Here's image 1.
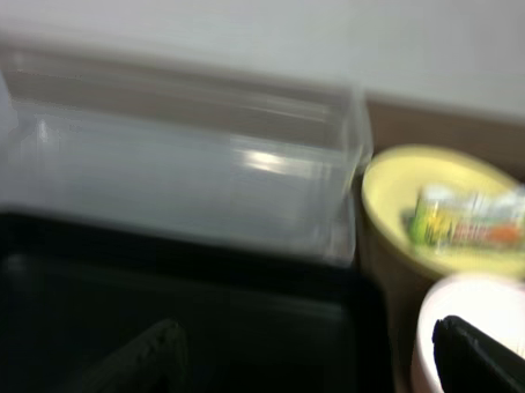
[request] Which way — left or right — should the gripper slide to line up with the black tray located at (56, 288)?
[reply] Left
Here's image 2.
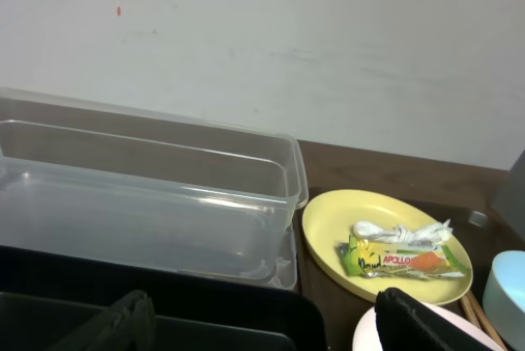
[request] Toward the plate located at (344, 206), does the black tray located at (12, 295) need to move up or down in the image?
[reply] Up
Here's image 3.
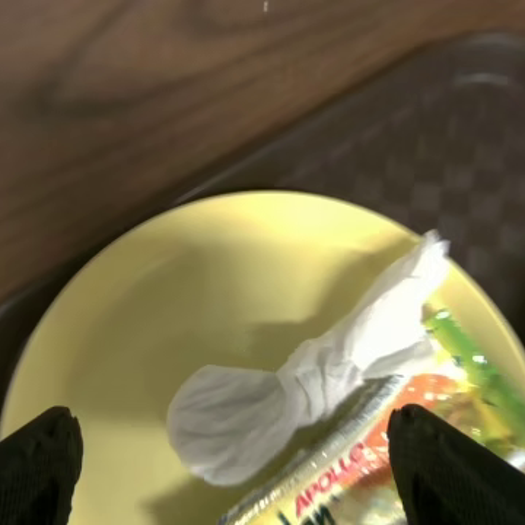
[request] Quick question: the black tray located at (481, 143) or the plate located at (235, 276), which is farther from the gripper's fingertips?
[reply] The black tray
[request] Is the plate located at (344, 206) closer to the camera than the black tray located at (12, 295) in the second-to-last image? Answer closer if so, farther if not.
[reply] Farther
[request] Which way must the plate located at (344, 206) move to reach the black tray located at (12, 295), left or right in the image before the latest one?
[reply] Left
